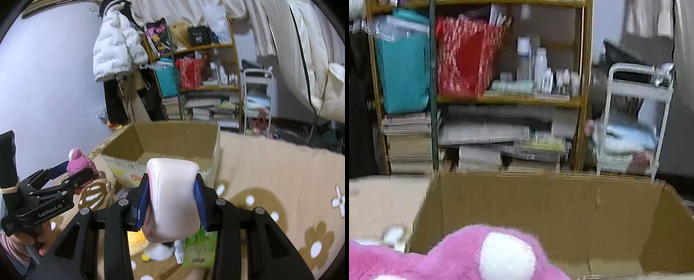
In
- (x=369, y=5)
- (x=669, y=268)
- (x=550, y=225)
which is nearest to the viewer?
(x=669, y=268)

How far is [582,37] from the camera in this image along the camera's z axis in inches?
40.09

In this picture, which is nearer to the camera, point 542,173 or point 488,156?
point 542,173

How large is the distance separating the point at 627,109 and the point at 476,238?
3.720ft

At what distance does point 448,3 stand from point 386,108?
0.396 m

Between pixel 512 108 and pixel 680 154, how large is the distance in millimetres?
797

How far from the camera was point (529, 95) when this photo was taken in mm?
1077

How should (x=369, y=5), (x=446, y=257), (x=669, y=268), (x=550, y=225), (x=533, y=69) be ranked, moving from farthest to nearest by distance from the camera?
(x=533, y=69)
(x=369, y=5)
(x=550, y=225)
(x=669, y=268)
(x=446, y=257)

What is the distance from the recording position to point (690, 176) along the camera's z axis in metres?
1.407

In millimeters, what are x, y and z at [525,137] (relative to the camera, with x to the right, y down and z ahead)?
(14, -9, 1137)

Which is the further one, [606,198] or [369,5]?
[369,5]

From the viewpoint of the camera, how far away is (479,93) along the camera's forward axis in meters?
1.058

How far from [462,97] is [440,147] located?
0.665 feet

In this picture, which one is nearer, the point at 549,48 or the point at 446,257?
the point at 446,257

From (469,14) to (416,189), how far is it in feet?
2.237

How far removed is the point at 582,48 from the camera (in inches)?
41.31

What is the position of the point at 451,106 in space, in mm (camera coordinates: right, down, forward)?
(-238, -121, 1132)

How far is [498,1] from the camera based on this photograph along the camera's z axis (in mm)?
969

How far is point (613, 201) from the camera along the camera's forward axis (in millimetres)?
339

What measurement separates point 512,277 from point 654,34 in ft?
3.754

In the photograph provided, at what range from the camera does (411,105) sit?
1.026m

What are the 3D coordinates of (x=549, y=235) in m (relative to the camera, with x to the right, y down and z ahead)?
(0.031, 0.101, 0.348)

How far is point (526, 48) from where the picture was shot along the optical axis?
1.085 metres
